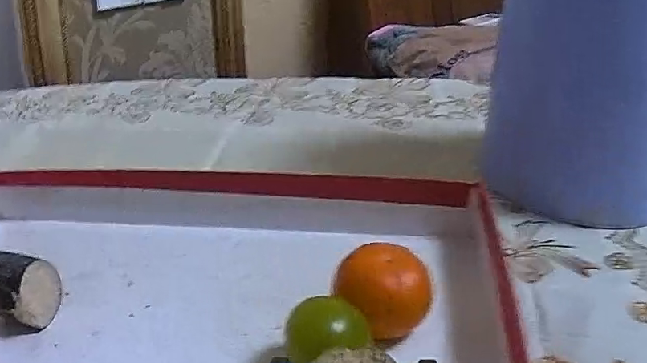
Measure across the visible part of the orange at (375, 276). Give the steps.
True size ≈ 4.2 cm
Edges: (352, 251), (419, 322)
Apparent size = √((419 − 352)² + (322 − 251)²) = 98 px
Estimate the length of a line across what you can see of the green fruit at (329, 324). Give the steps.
True size ≈ 3.2 cm
Edges: (285, 342), (361, 313)
Apparent size = √((361 − 285)² + (342 − 313)²) = 81 px
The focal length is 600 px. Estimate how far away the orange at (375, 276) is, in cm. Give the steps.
Distance from the camera = focal length × true size ÷ apparent size = 600 × 4.2 ÷ 98 = 25.7 cm
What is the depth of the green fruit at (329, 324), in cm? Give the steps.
Distance from the camera = focal length × true size ÷ apparent size = 600 × 3.2 ÷ 81 = 23.7 cm
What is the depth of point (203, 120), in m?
0.526
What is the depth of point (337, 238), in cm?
33.6
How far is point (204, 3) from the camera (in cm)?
104.4
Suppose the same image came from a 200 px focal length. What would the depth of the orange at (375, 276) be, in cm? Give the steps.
Distance from the camera = focal length × true size ÷ apparent size = 200 × 4.2 ÷ 98 = 8.6 cm
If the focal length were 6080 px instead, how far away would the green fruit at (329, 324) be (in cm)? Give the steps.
Distance from the camera = focal length × true size ÷ apparent size = 6080 × 3.2 ÷ 81 = 240.2 cm
